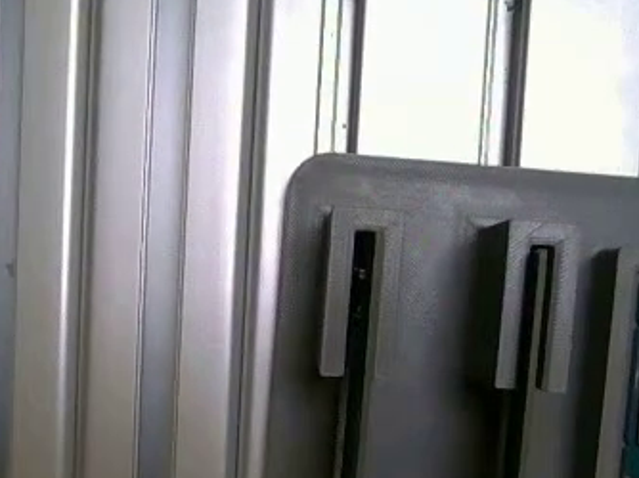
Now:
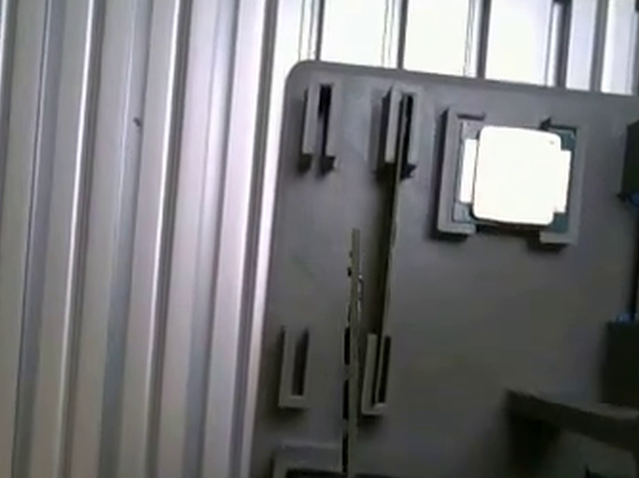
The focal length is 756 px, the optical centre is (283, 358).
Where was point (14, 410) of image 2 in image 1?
out of view
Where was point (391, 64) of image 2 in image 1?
[493, 151]
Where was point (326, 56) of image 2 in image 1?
[367, 141]
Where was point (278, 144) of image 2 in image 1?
[274, 314]
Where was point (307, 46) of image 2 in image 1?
[328, 118]
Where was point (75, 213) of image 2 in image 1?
out of view
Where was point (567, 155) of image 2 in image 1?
out of view
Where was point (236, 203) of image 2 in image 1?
[195, 427]
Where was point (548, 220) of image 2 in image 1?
out of view
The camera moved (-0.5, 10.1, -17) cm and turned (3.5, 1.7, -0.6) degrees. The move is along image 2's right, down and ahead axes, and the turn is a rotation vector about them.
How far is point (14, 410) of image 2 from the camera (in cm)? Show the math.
In image 1: out of view, so can't triangulate
Depth ≈ 34.9 cm
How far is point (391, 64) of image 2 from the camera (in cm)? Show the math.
In image 1: (493, 151)
Lens distortion: small
Corrected for the turn = (493, 151) rotated by (-3.5, -1.7, 0.6) degrees = (468, 203)
Disparity in y = 203 - 64 = 139 px
Pixels from centre = 203 - 358 = -155 px
Depth = (focal length × move down - pixels from centre × move ahead) / disparity = (756 × 10.1 - (-155) × (-17)) / 139 = (7635.6 - 2635) / 139 = 5000.6 / 139 = 36.0 cm
